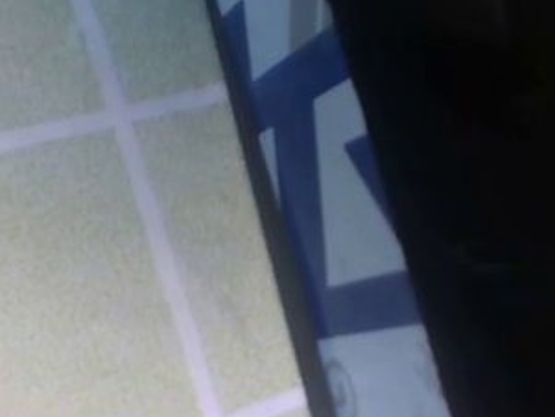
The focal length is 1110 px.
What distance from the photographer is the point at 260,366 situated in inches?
6.60

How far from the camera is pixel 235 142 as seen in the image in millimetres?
172

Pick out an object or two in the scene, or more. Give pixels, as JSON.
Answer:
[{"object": "case", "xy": [502, 216]}]

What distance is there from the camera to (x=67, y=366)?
0.517 ft

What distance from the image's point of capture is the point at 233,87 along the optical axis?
17.2 cm

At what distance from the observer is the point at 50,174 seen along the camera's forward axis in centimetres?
16.2

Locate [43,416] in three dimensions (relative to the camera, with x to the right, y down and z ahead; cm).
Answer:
(-3.2, 2.8, 15.6)

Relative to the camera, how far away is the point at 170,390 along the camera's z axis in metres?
0.162

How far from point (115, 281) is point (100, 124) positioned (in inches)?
0.91

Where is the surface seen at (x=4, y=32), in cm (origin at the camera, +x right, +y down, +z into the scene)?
(-3.9, -2.5, 16.3)

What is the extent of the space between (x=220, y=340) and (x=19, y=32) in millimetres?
53

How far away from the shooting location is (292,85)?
5.76 inches

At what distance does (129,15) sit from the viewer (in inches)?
6.70

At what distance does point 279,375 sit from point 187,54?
5.1cm
